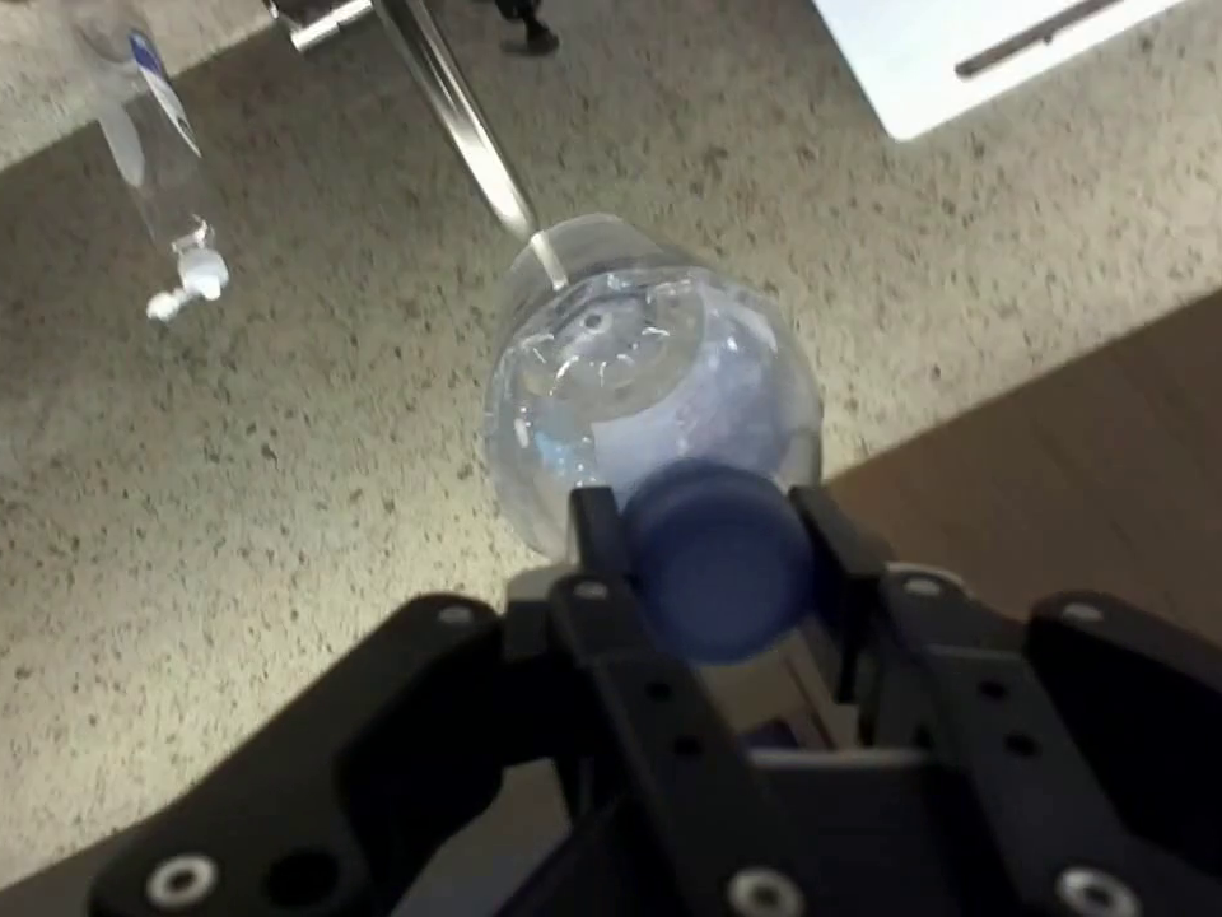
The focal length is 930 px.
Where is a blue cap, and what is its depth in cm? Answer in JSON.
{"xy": [717, 536], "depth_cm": 15.0}
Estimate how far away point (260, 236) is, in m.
1.21
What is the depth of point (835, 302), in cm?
116.9
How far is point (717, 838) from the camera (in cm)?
7.5
